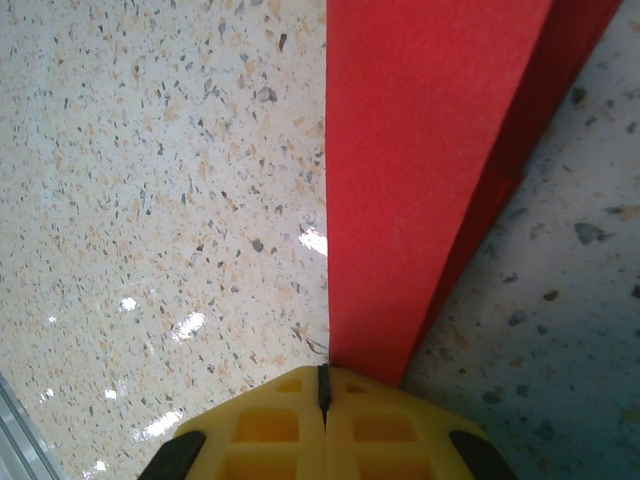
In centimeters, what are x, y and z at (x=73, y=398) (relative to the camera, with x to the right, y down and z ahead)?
(-11.9, 7.4, 18.5)

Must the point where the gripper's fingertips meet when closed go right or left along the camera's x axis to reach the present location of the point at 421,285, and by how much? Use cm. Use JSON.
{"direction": "right", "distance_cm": 1.8}

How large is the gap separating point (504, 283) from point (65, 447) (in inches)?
9.20

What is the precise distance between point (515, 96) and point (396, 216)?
28 mm

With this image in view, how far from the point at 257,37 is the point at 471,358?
84mm

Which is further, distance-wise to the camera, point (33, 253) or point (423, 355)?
point (33, 253)

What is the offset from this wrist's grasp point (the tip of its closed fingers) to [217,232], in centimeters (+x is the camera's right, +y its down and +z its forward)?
(-3.0, -3.8, 1.6)

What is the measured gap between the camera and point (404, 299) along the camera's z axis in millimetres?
77

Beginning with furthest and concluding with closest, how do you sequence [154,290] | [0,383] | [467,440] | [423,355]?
[0,383], [154,290], [423,355], [467,440]

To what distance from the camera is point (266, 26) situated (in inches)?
3.49

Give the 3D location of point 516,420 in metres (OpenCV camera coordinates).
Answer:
(0.036, 0.033, 0.072)

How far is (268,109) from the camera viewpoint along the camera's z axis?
0.302 ft

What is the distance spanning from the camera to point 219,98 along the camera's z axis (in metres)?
0.10

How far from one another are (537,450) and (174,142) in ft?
0.38

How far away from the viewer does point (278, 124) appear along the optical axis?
0.300 feet

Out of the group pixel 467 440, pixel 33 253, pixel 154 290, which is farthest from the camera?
pixel 33 253

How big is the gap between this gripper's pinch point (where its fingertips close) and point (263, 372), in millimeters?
23

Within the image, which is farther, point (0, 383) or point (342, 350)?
point (0, 383)

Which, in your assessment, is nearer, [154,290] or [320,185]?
[320,185]

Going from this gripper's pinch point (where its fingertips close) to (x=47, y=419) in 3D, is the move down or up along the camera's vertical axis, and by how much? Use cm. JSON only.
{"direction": "down", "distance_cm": 6.0}

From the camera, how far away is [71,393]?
0.19 meters

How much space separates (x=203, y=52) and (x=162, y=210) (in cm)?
4.8

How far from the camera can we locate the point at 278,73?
0.09m

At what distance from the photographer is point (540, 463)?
0.232ft

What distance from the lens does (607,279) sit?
6.1 cm

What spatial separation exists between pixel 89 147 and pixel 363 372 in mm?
125

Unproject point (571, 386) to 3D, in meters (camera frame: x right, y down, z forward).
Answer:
(0.043, 0.024, 0.066)
